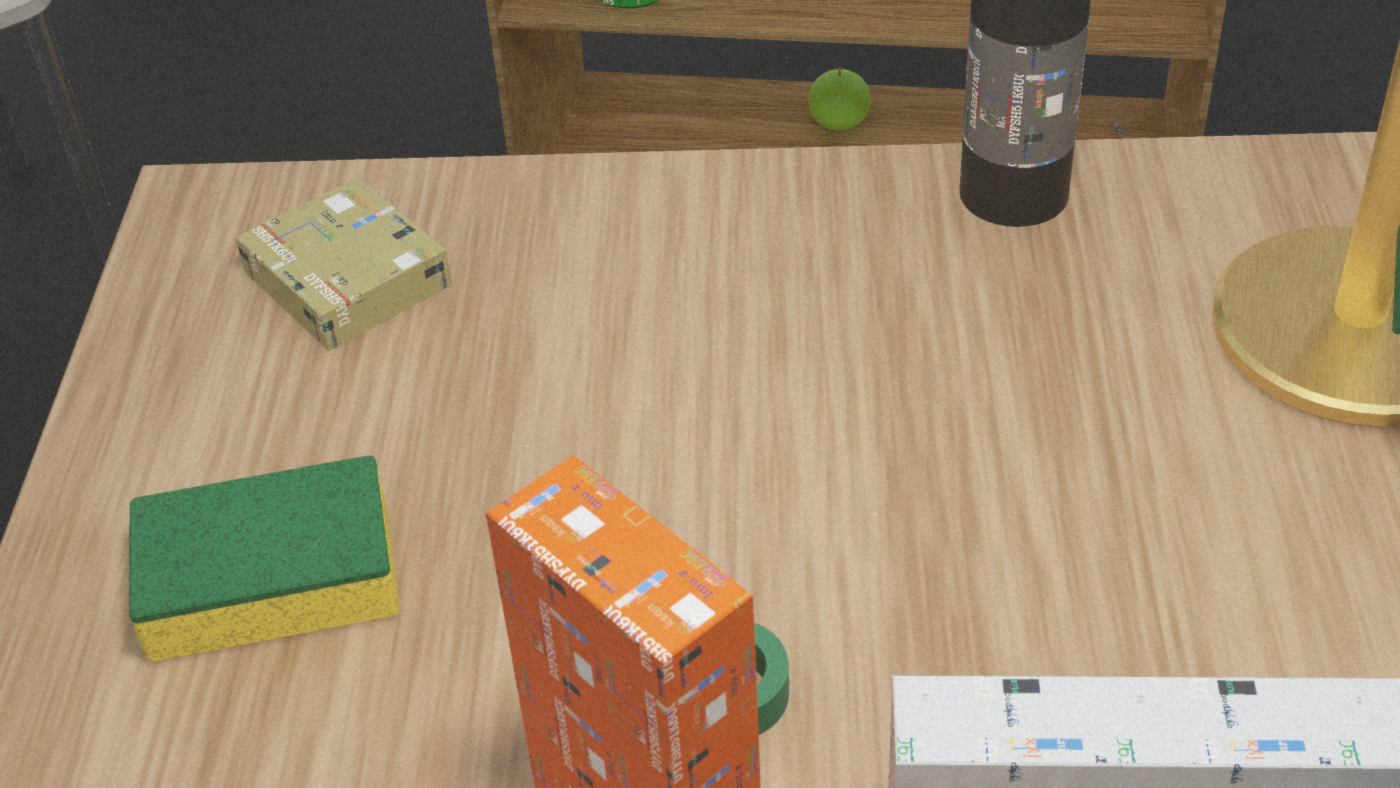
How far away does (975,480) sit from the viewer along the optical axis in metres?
0.90

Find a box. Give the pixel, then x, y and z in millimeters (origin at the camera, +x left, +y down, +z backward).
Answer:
[344, 262], at (186, -69, -994)

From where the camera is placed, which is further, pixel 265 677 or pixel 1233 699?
pixel 265 677

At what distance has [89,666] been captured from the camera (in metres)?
0.84

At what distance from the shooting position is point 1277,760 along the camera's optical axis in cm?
67.3

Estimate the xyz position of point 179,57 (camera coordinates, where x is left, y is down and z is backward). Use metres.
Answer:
(0.766, -0.495, -2.800)

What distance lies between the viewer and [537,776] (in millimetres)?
760

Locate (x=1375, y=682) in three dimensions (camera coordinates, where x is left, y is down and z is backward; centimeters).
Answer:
(-24.7, 10.6, -69.6)

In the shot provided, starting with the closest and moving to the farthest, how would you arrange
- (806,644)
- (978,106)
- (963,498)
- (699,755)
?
(699,755) → (806,644) → (963,498) → (978,106)

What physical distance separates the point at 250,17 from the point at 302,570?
220.0 centimetres

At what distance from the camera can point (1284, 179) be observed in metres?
1.05

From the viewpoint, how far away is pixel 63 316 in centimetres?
238.5

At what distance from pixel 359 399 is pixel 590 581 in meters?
0.36

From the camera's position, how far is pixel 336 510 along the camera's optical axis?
854mm

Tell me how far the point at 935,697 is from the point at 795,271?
36.0cm

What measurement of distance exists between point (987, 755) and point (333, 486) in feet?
1.11

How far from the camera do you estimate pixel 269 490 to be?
86.5 centimetres

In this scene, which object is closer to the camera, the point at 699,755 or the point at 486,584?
the point at 699,755
